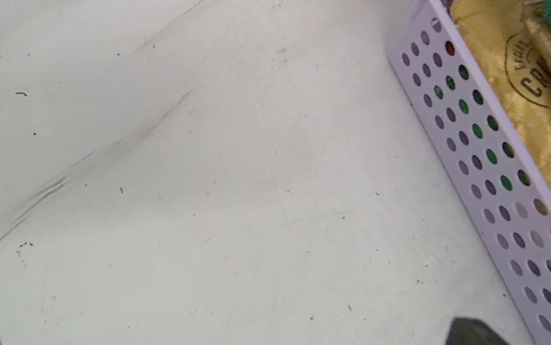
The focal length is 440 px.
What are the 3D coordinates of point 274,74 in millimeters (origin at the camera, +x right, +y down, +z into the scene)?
(-2, -65, 310)

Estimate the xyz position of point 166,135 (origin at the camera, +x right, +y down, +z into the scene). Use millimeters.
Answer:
(-74, -23, 288)

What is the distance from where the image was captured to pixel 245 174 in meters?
0.295

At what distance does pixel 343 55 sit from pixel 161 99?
133mm

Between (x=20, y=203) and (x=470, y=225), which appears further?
(x=470, y=225)

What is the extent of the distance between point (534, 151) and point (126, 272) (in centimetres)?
23.1

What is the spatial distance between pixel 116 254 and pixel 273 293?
9.8 cm

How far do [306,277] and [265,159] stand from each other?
2.83 inches

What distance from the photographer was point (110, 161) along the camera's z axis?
0.278 metres

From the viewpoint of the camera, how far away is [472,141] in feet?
0.909

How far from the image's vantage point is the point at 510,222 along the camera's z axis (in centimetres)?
27.7

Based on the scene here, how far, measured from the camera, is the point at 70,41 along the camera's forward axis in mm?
285

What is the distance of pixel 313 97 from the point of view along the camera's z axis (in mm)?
312

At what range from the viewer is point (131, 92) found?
0.945 feet

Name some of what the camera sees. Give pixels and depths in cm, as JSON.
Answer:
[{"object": "basket", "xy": [447, 114], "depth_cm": 28.9}]

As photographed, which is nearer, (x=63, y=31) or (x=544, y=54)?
(x=544, y=54)

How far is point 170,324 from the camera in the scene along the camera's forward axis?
0.891 feet

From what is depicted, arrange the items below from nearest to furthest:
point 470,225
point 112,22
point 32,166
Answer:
point 32,166 → point 112,22 → point 470,225
